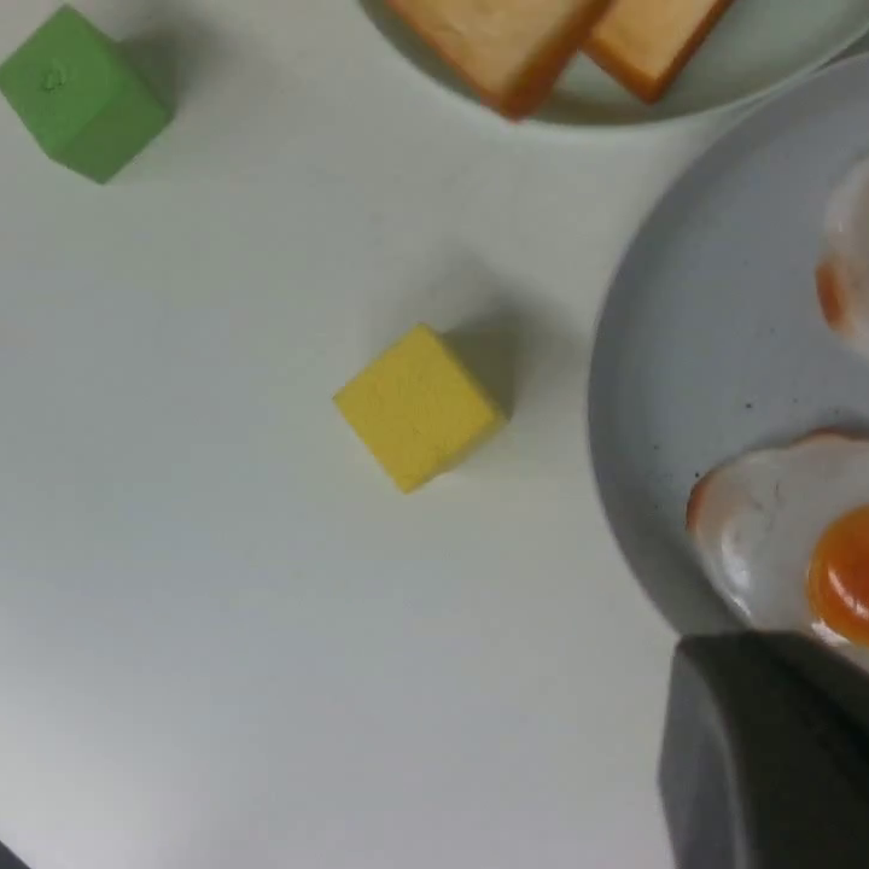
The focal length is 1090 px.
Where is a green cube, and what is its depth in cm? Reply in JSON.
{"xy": [86, 104], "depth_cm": 34.7}
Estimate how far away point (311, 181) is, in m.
0.36
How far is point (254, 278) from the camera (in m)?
0.37
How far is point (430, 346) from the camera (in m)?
0.31
